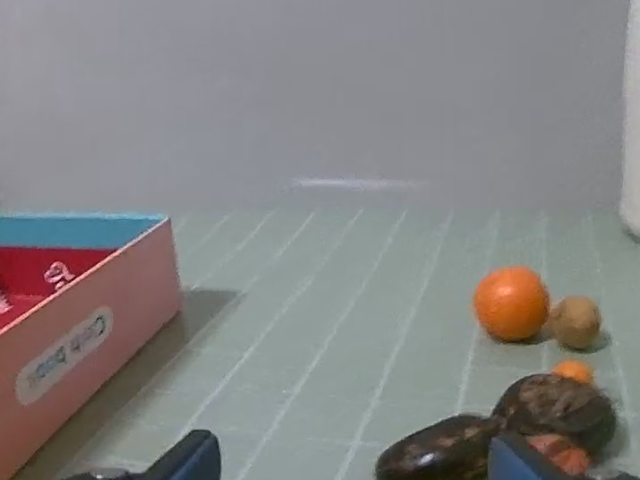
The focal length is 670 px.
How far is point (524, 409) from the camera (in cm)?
23.8
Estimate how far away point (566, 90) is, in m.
0.546
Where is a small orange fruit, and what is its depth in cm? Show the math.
Pixel: (508, 302)
Edge pixels: (473, 303), (549, 303)
Size in the image = 549 - 473 = 76 px
Actual size ≈ 3.9 cm
Depth = focal length · actual size / size in the image = 670 · 3.9 / 76 = 34.4 cm
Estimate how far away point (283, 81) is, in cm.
61.6
